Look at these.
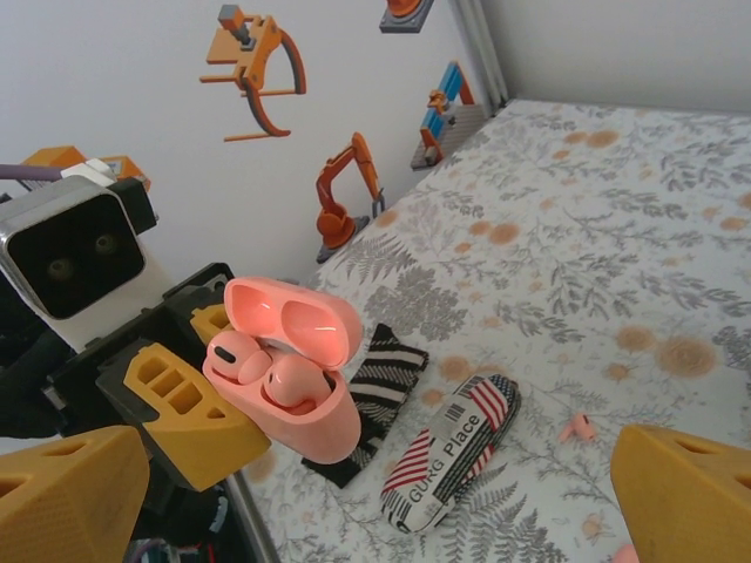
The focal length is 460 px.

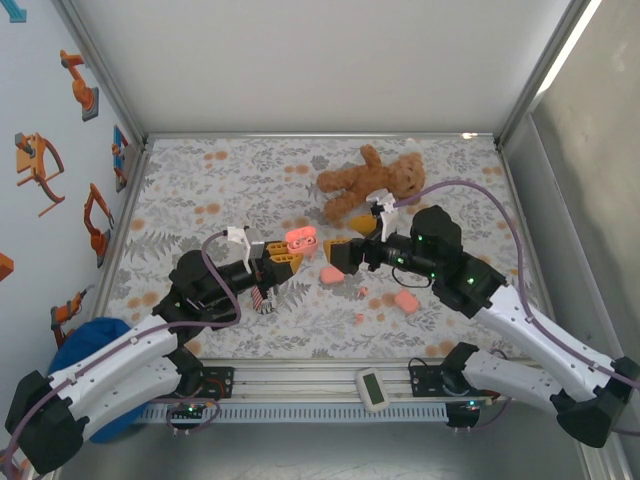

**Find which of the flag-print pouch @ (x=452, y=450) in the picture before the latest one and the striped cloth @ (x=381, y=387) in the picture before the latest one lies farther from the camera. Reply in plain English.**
For the flag-print pouch @ (x=452, y=450) in the picture before the latest one versus the striped cloth @ (x=381, y=387) in the picture before the latest one, the deeper object is the striped cloth.

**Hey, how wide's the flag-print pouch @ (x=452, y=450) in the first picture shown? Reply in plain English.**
The breadth of the flag-print pouch @ (x=452, y=450) in the first picture shown is about 6.0 cm.

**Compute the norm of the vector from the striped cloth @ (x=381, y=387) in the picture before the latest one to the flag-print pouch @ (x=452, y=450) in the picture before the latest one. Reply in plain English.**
From the striped cloth @ (x=381, y=387) in the picture before the latest one to the flag-print pouch @ (x=452, y=450) in the picture before the latest one it is 12.7 cm.

